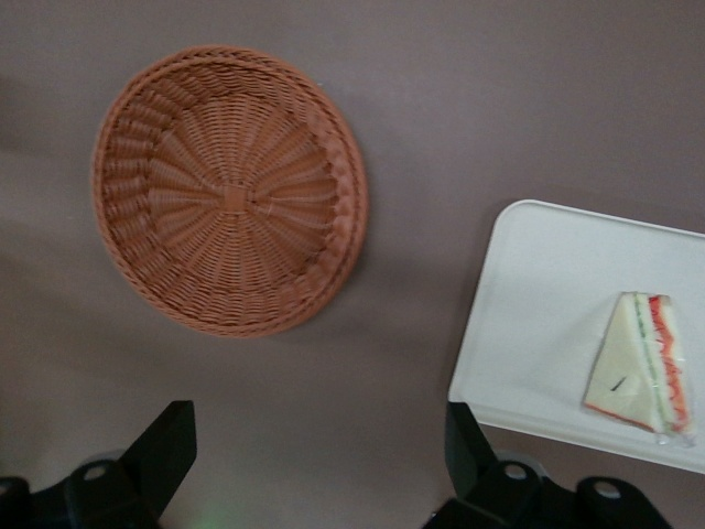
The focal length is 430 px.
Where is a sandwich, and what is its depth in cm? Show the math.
Pixel: (644, 358)
Edges: (638, 292), (638, 425)
Apparent span = 425 - 292 = 133 px
True span ~ 14.8 cm
Distance from the camera = focal length * true span / apparent span = 430 * 14.8 / 133 = 47.8 cm
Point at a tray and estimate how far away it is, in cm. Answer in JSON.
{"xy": [540, 320], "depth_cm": 48.0}
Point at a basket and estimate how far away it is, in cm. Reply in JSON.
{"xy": [229, 190], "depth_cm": 46.9}
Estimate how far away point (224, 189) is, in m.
0.470
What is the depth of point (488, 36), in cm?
42.4
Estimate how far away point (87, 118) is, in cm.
48.7
